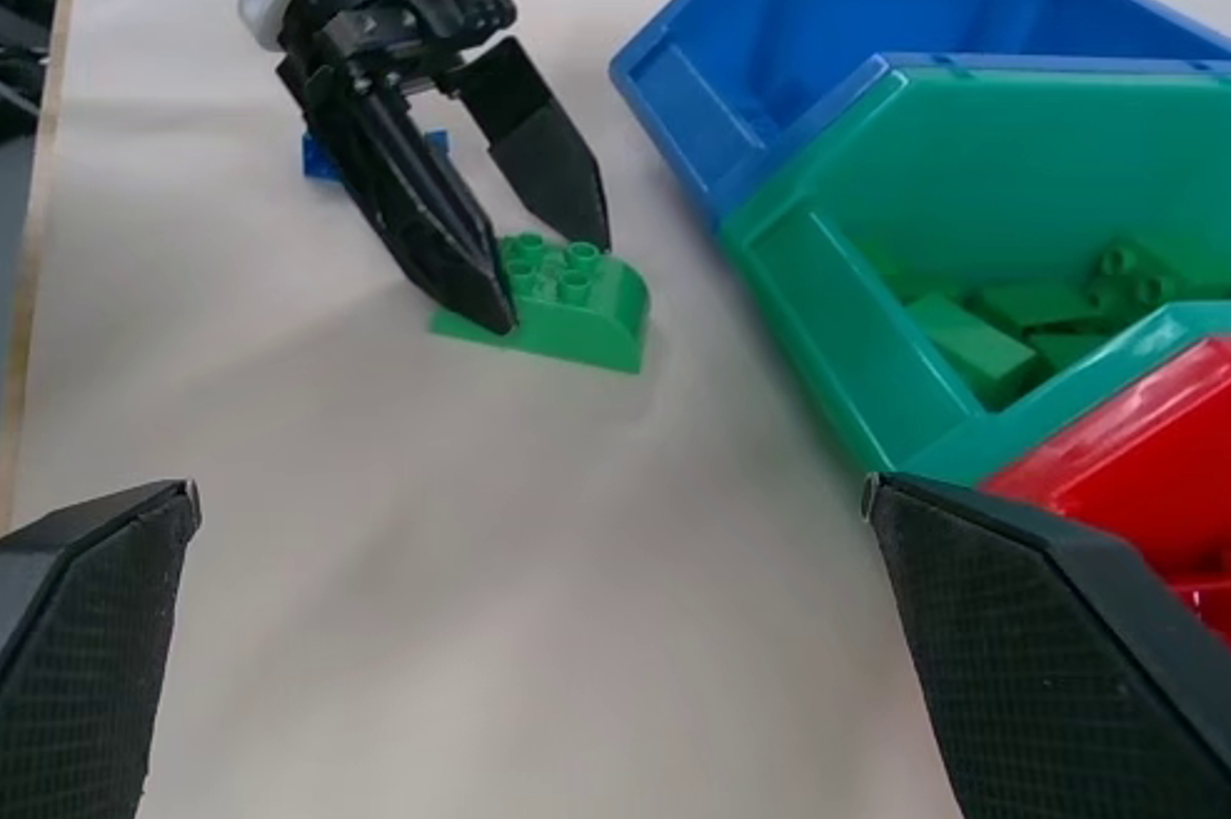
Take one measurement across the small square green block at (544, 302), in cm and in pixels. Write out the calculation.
Real size ≈ 3.3 cm
Edge pixels: (535, 352), (556, 246)
Size in pixels = √((556 − 535)² + (352 − 246)²) = 108 px
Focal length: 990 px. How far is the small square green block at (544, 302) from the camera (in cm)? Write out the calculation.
Depth = focal length × real size / size in pixels = 990 × 3.3 / 108 = 30.2 cm
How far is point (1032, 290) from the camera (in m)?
0.300
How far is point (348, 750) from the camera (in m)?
0.190
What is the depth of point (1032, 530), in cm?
7.9
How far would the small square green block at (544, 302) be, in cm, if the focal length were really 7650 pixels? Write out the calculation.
Depth = focal length × real size / size in pixels = 7650 × 3.3 / 108 = 233.8 cm
